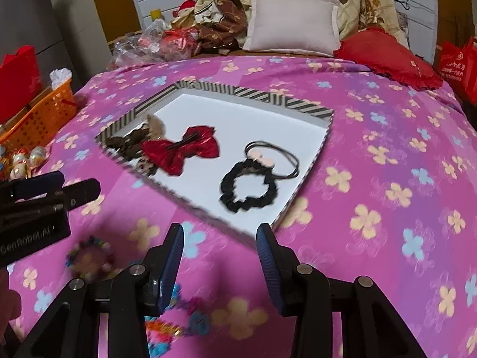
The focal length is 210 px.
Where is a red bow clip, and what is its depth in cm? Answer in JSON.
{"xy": [168, 154], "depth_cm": 27.0}
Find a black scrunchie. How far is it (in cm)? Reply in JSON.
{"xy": [247, 167], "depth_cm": 24.1}
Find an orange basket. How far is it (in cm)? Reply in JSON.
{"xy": [54, 110], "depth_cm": 46.7}
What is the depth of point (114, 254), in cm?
20.7
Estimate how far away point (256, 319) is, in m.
0.144
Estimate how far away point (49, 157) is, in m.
0.394
